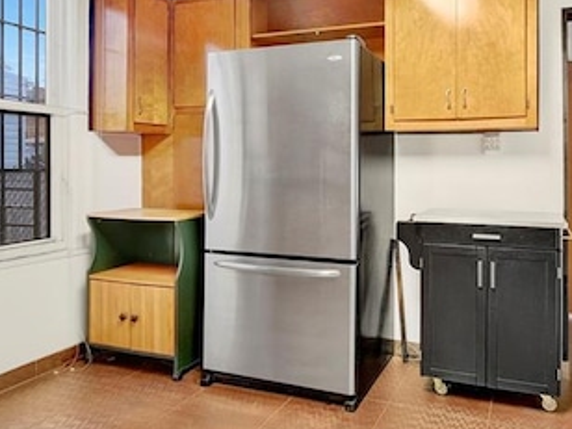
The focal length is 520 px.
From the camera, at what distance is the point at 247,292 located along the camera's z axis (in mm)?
2969

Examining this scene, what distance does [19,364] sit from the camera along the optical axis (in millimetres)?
3099

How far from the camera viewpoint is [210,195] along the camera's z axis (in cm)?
302

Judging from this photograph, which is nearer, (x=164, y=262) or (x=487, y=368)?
(x=487, y=368)

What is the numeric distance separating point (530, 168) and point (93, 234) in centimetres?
277

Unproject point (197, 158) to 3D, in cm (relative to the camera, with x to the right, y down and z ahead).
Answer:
(-62, -41, 377)

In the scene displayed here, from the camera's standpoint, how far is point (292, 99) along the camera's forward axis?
9.00 ft

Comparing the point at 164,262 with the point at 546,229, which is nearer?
the point at 546,229

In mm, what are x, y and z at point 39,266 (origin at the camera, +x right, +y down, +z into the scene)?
(-1422, 290, 3188)

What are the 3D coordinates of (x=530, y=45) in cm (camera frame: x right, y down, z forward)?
(133, -92, 263)

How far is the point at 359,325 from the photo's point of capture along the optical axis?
9.06 ft

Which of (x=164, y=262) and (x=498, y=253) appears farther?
(x=164, y=262)

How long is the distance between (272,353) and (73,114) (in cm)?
192

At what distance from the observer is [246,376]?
9.85 ft

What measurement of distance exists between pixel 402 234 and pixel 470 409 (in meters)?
0.97

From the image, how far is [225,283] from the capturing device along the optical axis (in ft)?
9.96

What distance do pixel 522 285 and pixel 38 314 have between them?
272 centimetres

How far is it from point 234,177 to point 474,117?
139cm

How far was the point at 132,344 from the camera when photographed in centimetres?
330

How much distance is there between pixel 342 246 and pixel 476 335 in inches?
33.3

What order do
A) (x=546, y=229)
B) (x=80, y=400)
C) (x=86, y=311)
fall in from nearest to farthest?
1. (x=546, y=229)
2. (x=80, y=400)
3. (x=86, y=311)

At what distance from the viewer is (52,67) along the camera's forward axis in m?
3.24

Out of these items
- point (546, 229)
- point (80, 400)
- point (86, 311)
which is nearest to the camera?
point (546, 229)
